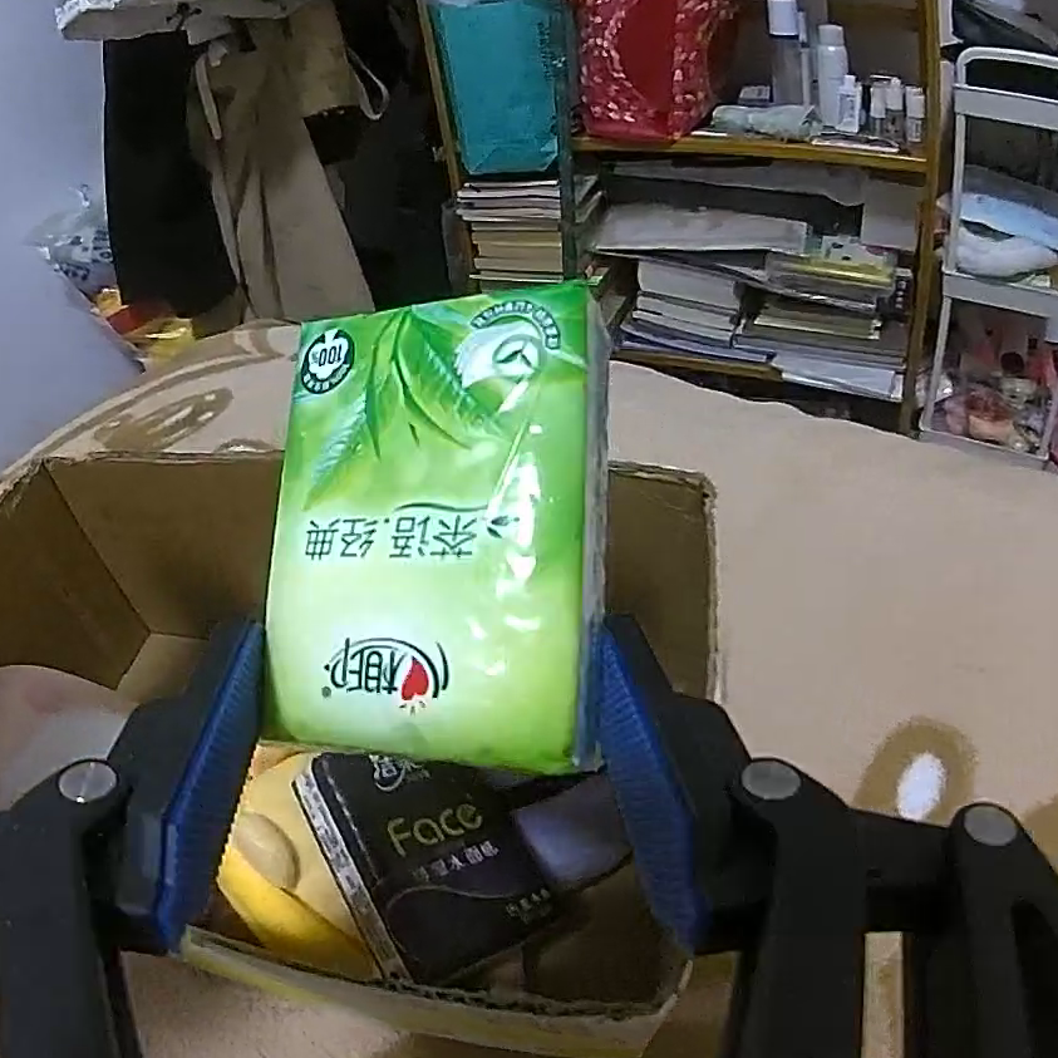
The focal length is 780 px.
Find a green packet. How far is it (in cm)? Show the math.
Pixel: (442, 498)
Opposite edges: (428, 759), (446, 300)
Size in pixels = sqrt((446 - 428)^2 + (759 - 300)^2) = 459 px
Real size ≈ 6.9 cm
Depth = focal length * real size / size in pixels = 780 * 6.9 / 459 = 11.7 cm
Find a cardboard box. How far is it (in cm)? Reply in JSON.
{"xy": [101, 566], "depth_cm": 30.0}
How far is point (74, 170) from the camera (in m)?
1.148
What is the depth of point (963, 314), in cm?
83.5
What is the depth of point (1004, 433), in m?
0.824
